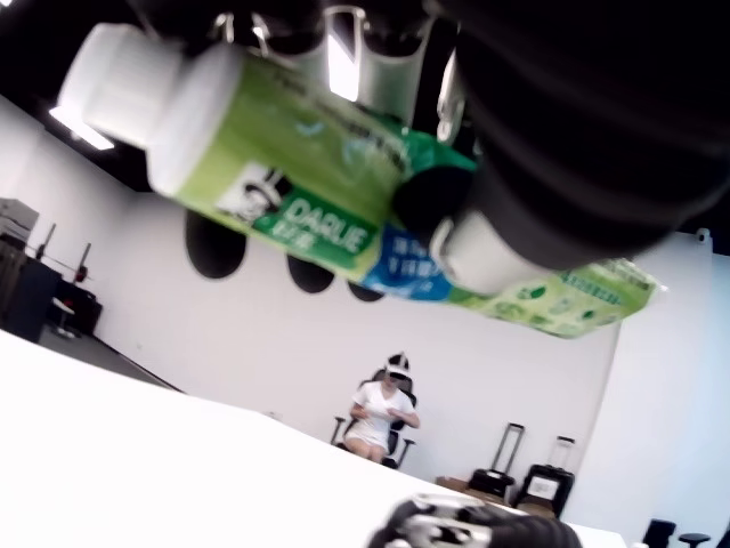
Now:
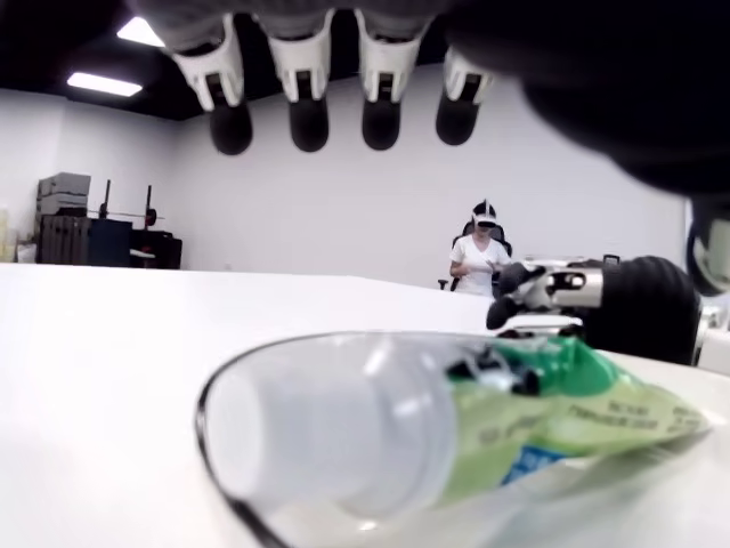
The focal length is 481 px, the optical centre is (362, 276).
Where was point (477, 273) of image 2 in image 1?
[376, 419]
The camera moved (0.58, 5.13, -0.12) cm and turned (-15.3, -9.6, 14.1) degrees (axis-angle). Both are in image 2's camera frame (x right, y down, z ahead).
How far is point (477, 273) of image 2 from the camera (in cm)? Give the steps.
In image 1: (376, 419)
Lens distortion: small
With the camera's turn undone = (376, 419) rotated by (15.3, 9.6, -14.1) degrees = (474, 272)
Disparity in x = 474 - 477 = -3 px, too small to triangulate
Depth ≈ 358.7 cm
